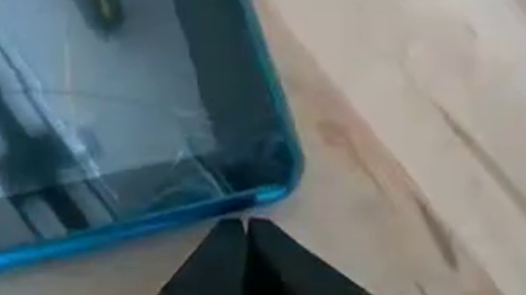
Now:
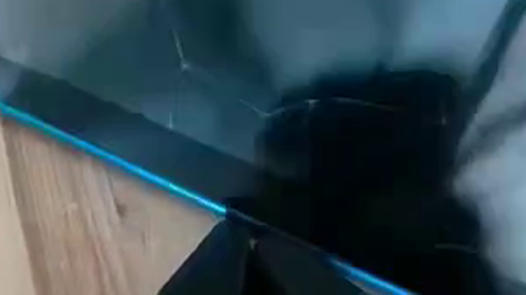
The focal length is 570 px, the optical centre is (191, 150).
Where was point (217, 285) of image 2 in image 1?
on the gripper
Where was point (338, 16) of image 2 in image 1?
out of view
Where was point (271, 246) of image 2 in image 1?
on the gripper
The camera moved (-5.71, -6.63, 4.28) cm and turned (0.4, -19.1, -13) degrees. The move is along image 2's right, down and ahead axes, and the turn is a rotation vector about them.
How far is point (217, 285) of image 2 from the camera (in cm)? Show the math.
Same point in image 1: it moves with the camera, so can't triangulate
Estimated depth ≈ 7.5 cm
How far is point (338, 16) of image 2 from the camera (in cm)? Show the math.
Same point in image 1: out of view, so can't triangulate
Estimated depth ≈ 11.6 cm
